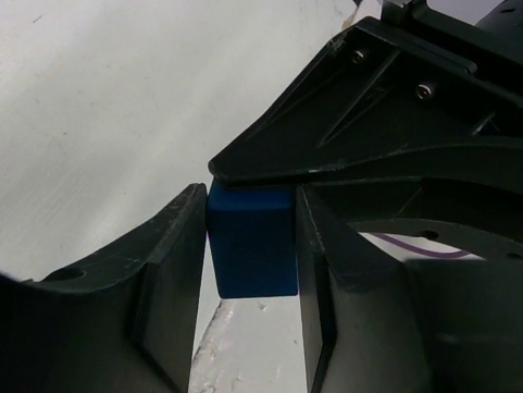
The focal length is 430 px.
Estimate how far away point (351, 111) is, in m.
0.155
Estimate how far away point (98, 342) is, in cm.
5.9
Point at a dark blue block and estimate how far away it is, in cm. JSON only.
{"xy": [249, 220], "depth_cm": 13.8}
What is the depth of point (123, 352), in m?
0.069
